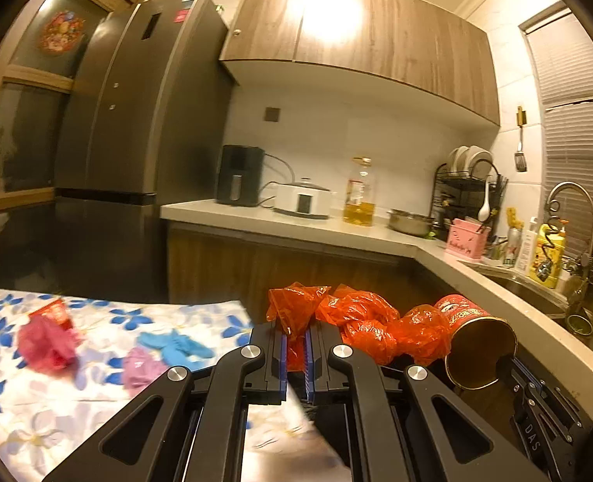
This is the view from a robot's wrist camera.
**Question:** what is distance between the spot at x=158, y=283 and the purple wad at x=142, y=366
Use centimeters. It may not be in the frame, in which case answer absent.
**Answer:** 71.8

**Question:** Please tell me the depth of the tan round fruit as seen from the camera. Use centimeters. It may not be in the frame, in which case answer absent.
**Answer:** absent

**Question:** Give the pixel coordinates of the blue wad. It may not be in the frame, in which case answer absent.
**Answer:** x=181, y=344

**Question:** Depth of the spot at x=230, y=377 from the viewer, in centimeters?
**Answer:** 6.4

